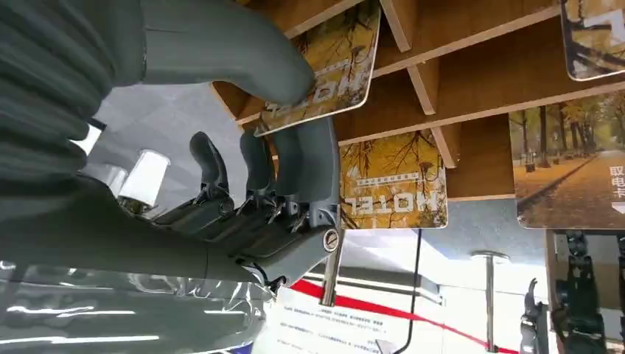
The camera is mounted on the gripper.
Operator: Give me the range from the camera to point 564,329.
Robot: Around 149.6 centimetres.
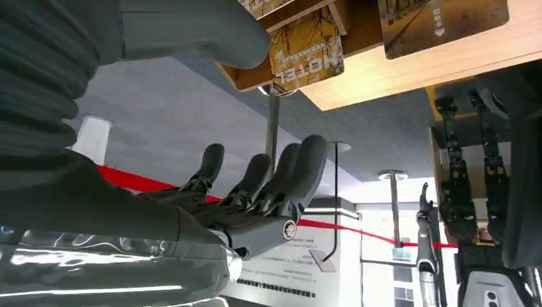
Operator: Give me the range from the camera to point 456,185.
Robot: Around 176.1 centimetres.
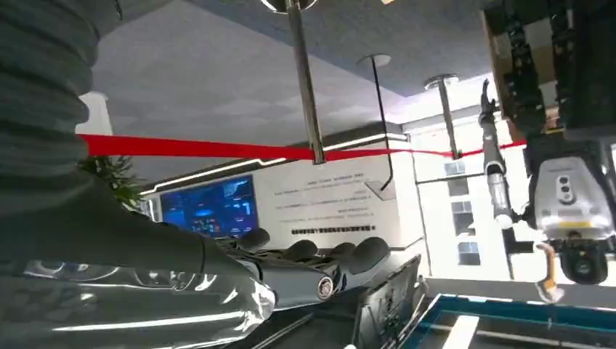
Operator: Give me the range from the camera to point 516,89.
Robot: Around 175.5 centimetres.
